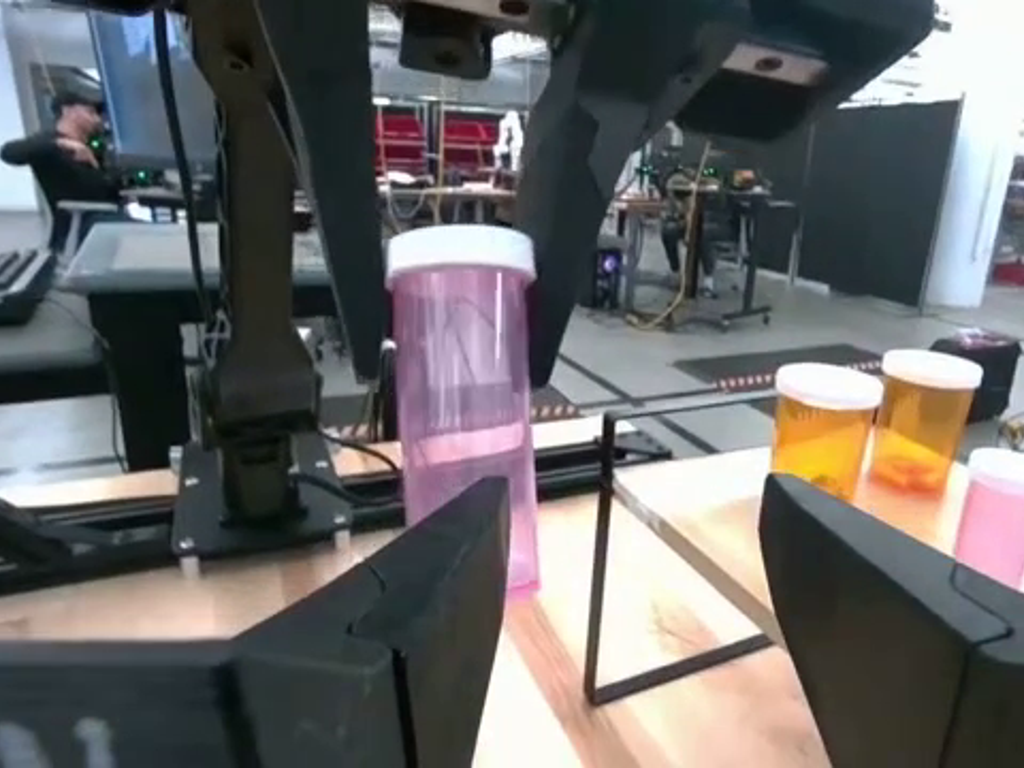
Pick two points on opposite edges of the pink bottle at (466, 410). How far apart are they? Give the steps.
Physical span ≈ 2.3 cm
Edge pixels: (396, 411), (527, 410)
Span in pixels = √((527 − 396)² + (411 − 410)²) = 131 px
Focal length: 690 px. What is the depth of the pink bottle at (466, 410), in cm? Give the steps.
Distance from the camera = focal length × physical span / span in pixels = 690 × 2.3 / 131 = 12.1 cm
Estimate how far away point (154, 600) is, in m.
0.468
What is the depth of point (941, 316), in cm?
502.5
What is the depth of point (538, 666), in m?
0.428
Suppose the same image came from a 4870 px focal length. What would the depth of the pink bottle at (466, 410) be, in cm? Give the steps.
Distance from the camera = focal length × physical span / span in pixels = 4870 × 2.3 / 131 = 85.5 cm
